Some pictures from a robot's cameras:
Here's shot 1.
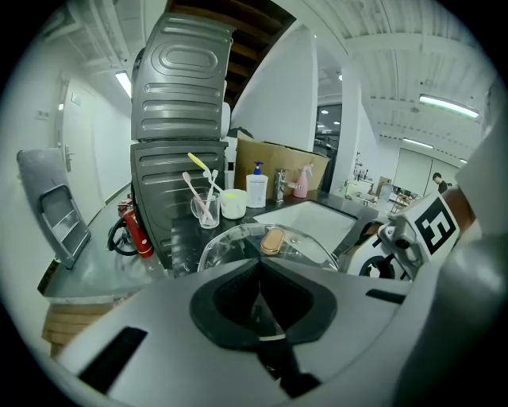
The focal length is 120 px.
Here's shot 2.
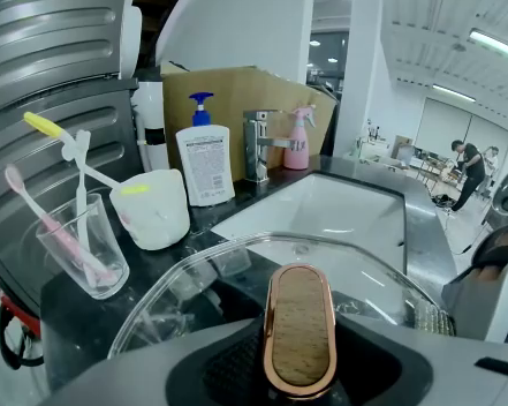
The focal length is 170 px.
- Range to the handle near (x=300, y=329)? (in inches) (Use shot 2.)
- About 3.2 inches.
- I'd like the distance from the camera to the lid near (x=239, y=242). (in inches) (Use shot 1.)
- About 12.3 inches.
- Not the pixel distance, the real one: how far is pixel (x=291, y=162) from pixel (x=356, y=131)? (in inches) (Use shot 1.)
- About 57.8 inches.
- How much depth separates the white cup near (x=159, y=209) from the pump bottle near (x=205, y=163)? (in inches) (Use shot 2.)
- About 3.9 inches.
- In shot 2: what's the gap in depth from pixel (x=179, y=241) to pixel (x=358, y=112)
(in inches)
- About 43.3 inches.
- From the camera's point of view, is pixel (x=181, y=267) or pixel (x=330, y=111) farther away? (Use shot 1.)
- Pixel (x=330, y=111).
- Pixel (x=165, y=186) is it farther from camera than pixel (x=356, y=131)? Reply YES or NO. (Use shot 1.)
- NO.
